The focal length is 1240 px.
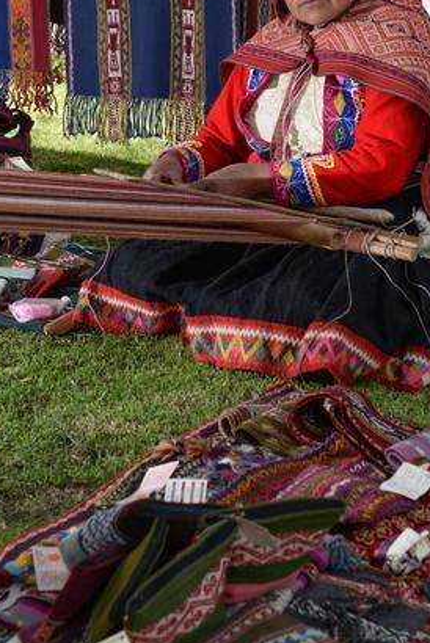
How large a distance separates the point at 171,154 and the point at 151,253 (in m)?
0.28

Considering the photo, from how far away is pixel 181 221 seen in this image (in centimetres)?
260

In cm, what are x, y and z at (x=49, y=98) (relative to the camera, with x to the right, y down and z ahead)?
(-60, -81, 448)

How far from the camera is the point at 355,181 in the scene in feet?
10.1

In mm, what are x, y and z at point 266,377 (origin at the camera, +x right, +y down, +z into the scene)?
(129, 140, 3163)

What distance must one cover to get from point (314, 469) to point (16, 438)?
717 millimetres

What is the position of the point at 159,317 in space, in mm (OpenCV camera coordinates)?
(-151, -11, 3375)

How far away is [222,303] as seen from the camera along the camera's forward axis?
3236 mm

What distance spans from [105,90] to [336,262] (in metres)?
1.53

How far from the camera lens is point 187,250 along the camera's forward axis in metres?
3.37

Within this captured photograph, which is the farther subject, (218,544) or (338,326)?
(338,326)

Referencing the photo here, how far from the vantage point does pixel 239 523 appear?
1964 millimetres

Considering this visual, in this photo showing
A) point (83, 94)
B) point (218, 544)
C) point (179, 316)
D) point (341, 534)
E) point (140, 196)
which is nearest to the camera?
point (218, 544)

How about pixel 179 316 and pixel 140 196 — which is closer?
pixel 140 196

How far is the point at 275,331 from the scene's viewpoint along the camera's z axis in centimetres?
314

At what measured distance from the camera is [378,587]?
2087 mm

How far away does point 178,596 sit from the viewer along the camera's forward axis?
6.03ft

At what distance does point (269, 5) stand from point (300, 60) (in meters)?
0.99

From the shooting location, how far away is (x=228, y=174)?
3.22m

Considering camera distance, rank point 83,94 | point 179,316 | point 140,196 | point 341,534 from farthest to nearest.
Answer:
1. point 83,94
2. point 179,316
3. point 140,196
4. point 341,534

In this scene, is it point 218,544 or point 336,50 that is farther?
point 336,50

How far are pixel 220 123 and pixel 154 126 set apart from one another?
94 cm

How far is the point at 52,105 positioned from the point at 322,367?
2151mm
